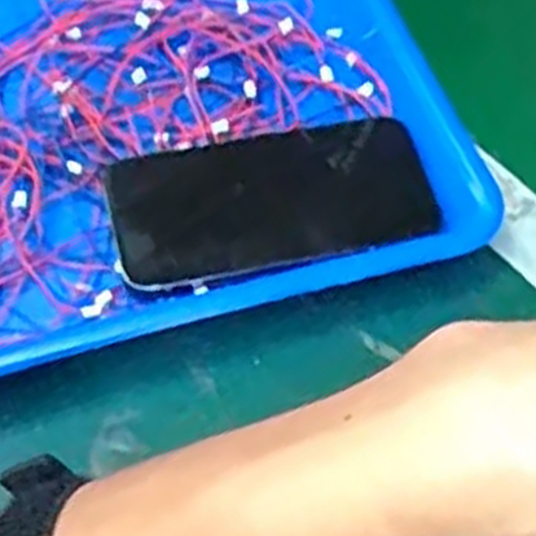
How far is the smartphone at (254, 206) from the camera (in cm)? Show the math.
Opposite edges: (113, 234), (425, 171)
True size parallel to the image plane ≈ 14.2 cm
Size in the image = √((425 - 113)² + (234 - 171)²) = 318 px
Focal length ≈ 1030 px
Distance from the camera = focal length × true size / size in the image = 1030 × 14.2 / 318 = 46.0 cm
